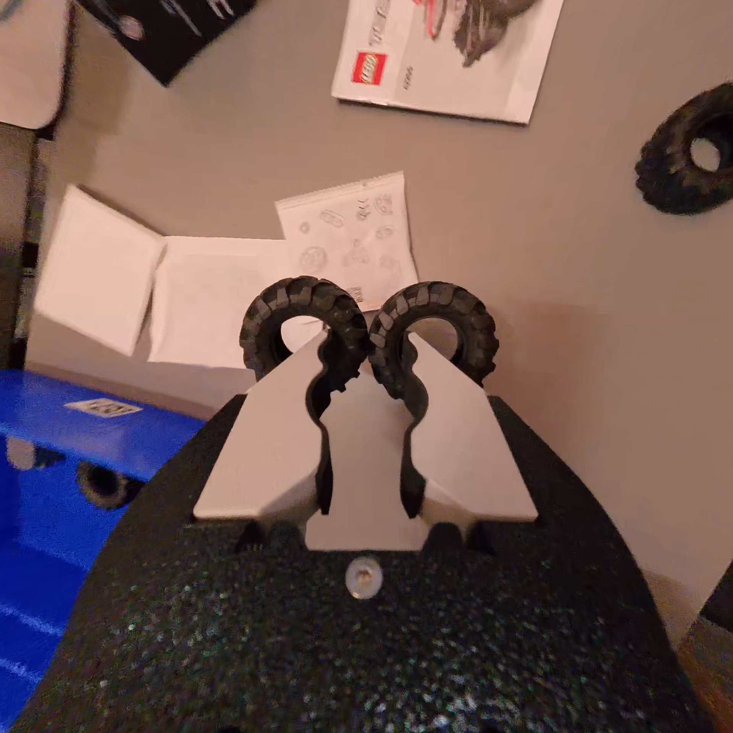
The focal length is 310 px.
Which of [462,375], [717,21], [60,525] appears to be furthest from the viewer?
[60,525]

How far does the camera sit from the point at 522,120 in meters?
0.187

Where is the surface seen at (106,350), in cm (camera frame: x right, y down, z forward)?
(-23.2, -1.4, 27.4)

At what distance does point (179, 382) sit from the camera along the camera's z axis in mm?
264

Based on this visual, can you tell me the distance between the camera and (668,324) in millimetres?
189

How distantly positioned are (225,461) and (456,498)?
0.054 metres

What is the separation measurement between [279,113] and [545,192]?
0.190 m

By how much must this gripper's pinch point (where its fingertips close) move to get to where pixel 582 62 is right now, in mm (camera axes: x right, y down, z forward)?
(127, -165, 28)

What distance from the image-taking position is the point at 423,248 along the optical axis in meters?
0.212

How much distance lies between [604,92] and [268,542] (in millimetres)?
280

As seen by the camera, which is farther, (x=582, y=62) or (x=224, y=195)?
(x=224, y=195)

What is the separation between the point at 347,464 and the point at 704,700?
44.3 cm

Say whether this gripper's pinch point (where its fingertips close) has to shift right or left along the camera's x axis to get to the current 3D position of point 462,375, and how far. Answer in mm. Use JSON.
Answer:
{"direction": "right", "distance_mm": 33}

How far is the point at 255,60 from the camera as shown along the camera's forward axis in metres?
0.217

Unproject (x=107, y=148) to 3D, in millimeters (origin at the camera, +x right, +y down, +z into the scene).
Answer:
(-210, -177, 249)

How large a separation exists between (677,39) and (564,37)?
5.8cm

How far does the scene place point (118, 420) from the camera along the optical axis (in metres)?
0.221

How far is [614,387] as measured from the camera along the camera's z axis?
0.199 metres

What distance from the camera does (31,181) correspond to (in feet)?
0.881

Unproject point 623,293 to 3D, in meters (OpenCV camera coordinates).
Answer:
(0.160, -0.046, 0.192)

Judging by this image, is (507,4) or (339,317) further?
(507,4)

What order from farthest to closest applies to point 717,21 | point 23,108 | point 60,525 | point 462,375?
point 60,525 > point 23,108 > point 717,21 > point 462,375

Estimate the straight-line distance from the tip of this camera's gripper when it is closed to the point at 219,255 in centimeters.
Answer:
15.8

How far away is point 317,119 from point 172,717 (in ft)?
0.914

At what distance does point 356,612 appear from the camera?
1.81 inches

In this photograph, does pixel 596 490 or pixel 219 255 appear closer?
pixel 596 490

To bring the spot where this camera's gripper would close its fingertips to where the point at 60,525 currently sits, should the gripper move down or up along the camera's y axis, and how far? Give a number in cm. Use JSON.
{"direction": "down", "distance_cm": 17.3}
